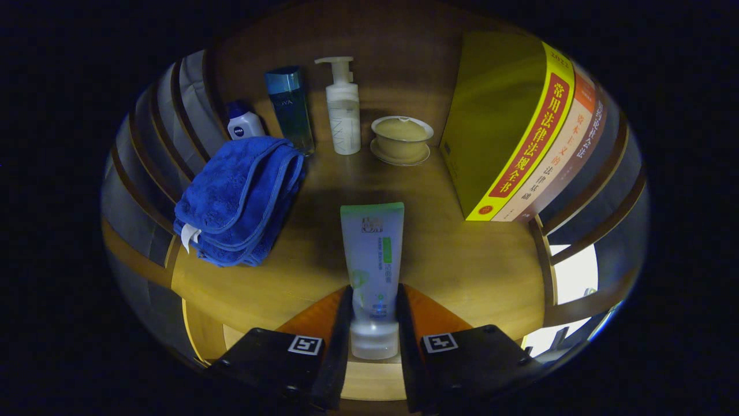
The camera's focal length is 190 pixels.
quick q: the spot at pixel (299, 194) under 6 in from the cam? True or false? False
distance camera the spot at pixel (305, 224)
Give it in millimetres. Roughly 281 mm
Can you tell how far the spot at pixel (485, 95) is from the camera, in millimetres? Roughly 163 mm
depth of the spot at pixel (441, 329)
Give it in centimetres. Roughly 7.1 cm
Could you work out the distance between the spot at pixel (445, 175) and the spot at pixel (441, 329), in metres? Roughly 0.333 m
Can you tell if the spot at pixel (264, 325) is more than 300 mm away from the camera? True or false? False
